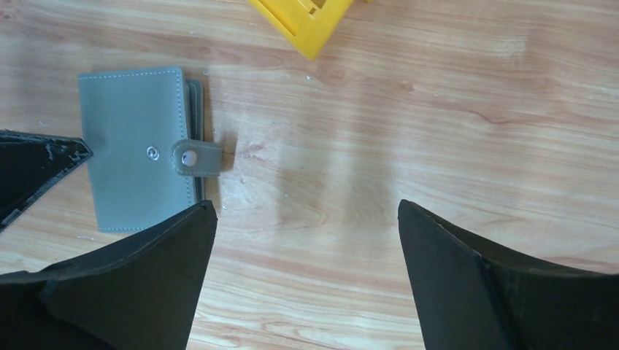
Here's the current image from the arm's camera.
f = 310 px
Direction in the image for moving the yellow bin seen at (306, 18) to the card holder seen at (151, 162)? Answer up or down.
Down.
Consider the yellow bin seen at (306, 18). Is the card holder seen at (151, 162) to its right or its left in the image?
Left.
